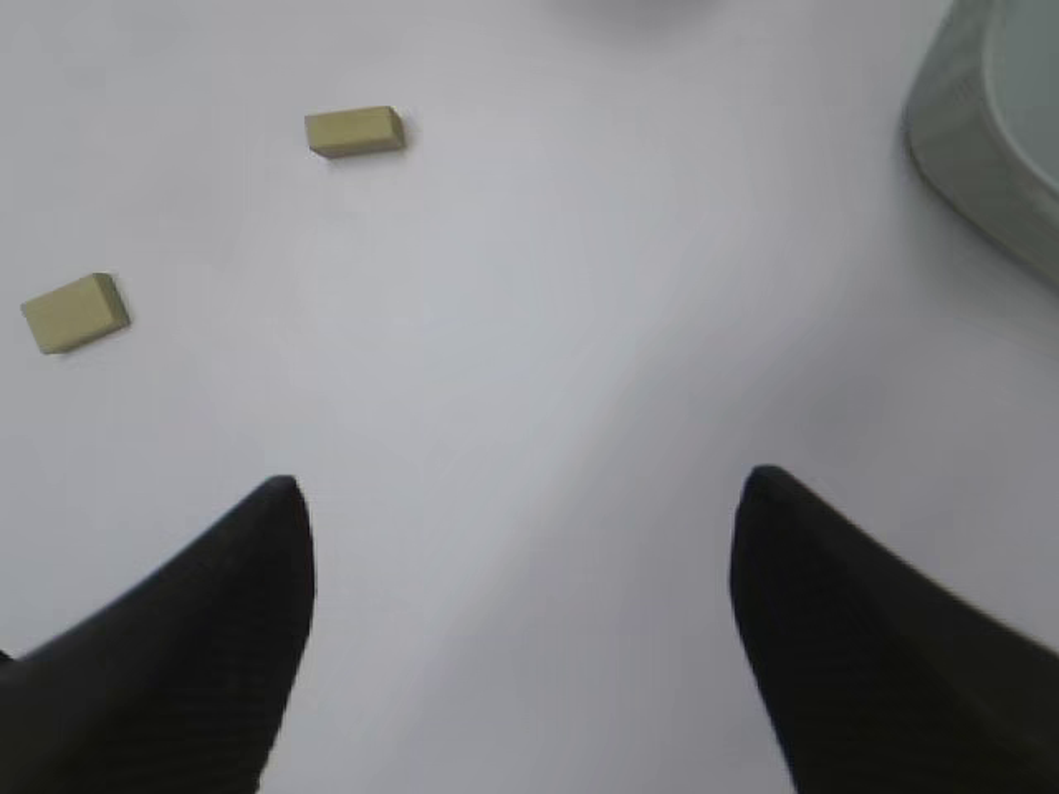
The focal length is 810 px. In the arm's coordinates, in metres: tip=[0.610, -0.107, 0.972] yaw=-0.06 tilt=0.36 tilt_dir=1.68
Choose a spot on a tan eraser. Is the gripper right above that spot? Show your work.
Tan eraser: at (68, 318)
Spot straight below the gripper: (546, 396)
Error right in the picture: about -0.181 m
Error up in the picture: about 0.030 m
Picture right, in the arm's axes = (cos(yaw), sin(yaw)) = (cos(-0.06), sin(-0.06)) = (0.998, -0.060)
Picture up, in the arm's axes = (-sin(yaw), cos(yaw)) = (0.060, 0.998)
Move = error right * picture right + error up * picture up = -0.181 * (0.998, -0.060) + 0.030 * (0.060, 0.998) = (-0.179, 0.041) m
Goal = tip + move = (0.610, -0.107) + (-0.179, 0.041) = (0.431, -0.066) m
Distance to move = sqrt((-0.179)^2 + 0.041^2) = 0.184 m
Lined up (within 0.02 m)? 0.184 >= 0.02, so no
